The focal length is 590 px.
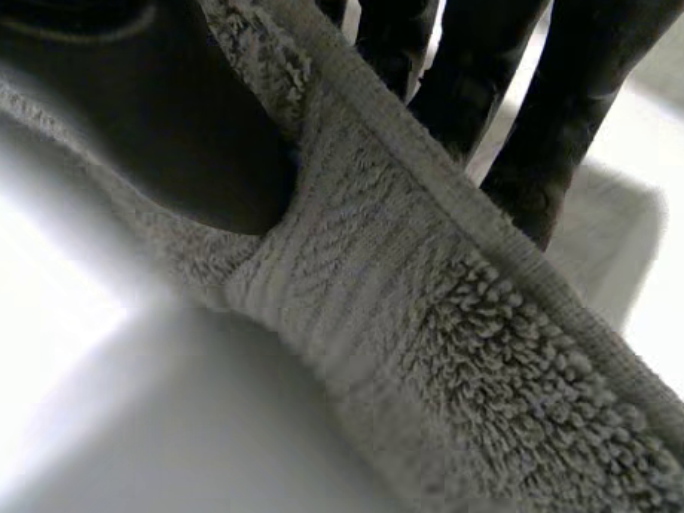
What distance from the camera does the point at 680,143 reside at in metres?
0.546

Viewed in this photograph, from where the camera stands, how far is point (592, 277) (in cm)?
28.6

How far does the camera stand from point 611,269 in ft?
0.965

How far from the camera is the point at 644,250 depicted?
1.037 feet

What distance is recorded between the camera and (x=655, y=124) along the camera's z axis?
565 mm

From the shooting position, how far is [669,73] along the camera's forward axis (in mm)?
645

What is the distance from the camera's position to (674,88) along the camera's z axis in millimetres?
648

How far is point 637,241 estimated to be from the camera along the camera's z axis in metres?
0.317
